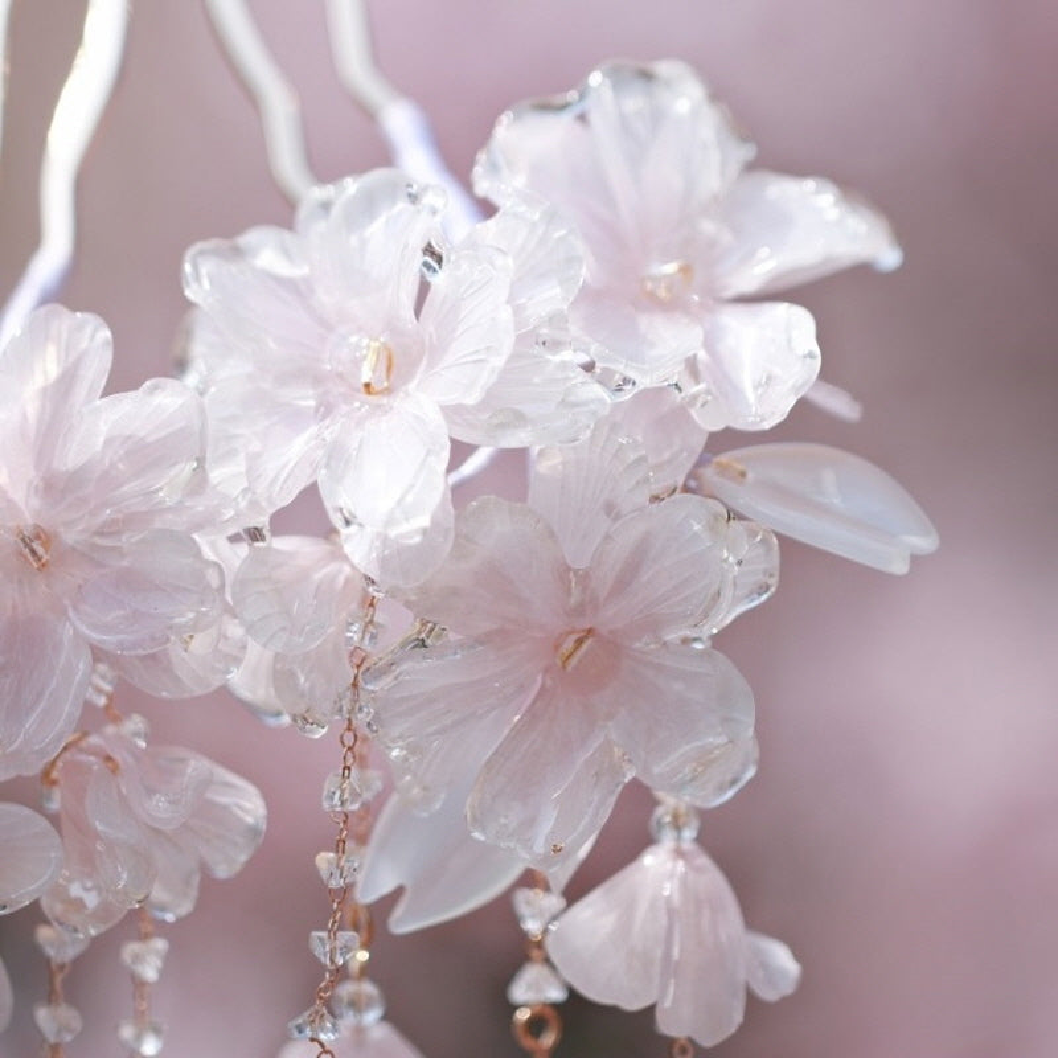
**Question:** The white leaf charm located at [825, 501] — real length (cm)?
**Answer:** 1.6 centimetres

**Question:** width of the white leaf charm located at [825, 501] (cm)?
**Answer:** 0.6 centimetres

